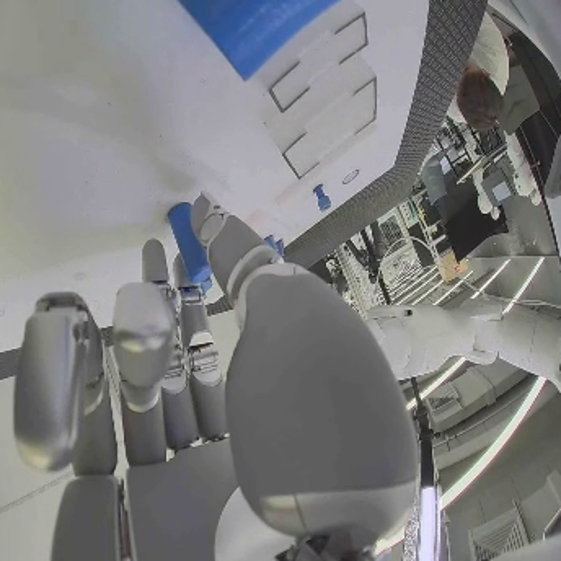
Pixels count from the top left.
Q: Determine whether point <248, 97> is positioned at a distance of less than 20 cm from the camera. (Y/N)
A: Y
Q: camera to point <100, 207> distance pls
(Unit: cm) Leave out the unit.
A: 8.4
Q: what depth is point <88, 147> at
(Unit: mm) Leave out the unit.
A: 60
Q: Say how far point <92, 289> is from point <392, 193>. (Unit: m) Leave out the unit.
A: 0.556
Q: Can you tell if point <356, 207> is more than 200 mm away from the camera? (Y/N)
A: Y
